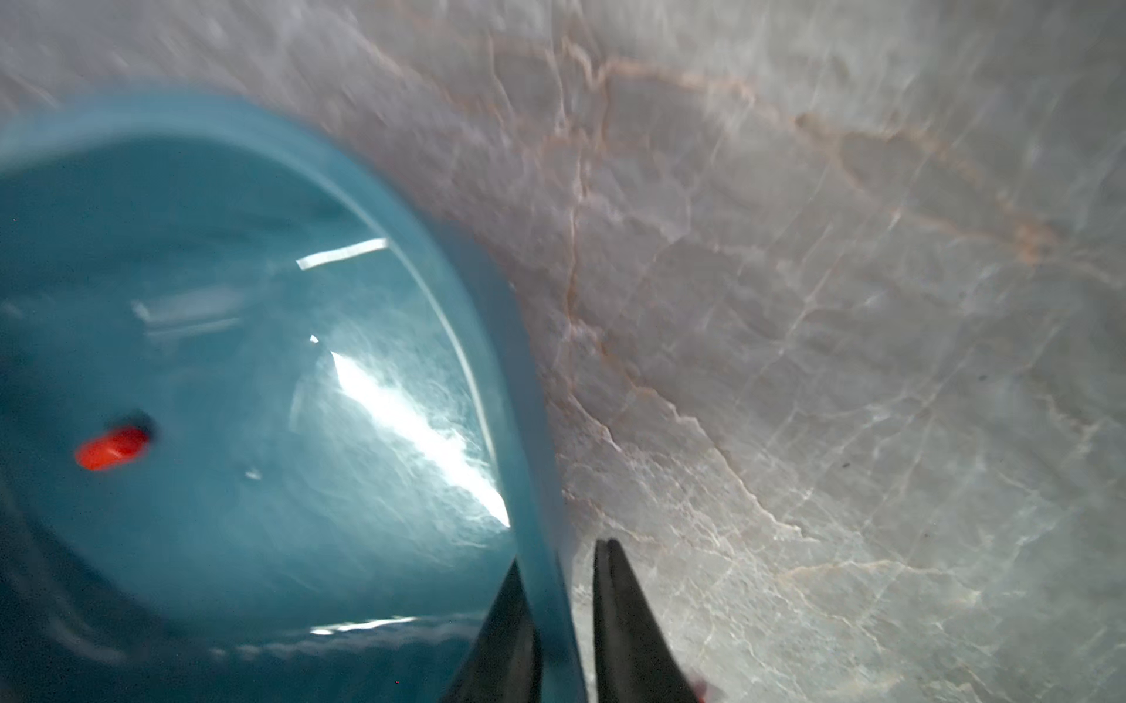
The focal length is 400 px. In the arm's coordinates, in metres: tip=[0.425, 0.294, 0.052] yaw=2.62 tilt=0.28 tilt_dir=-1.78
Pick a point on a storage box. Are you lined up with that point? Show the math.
Storage box: at (244, 305)
Where the gripper would land: (576, 478)
Gap right in the image ~ -0.105 m
Gap up in the image ~ 0.054 m
Image right, in the arm's axes = (cos(yaw), sin(yaw)) = (cos(2.62), sin(2.62)) = (-0.867, 0.498)
Image up, in the arm's axes = (-sin(yaw), cos(yaw)) = (-0.498, -0.867)
Move = gap right * image right + gap up * image up = -0.105 * (-0.867, 0.498) + 0.054 * (-0.498, -0.867) = (0.064, -0.099) m
Goal = tip + move = (0.425, 0.294) + (0.064, -0.099) = (0.489, 0.195) m
Length of the move = sqrt(0.064**2 + (-0.099)**2) = 0.118 m
Lined up (within 0.02 m)? 0.118 >= 0.02, so no
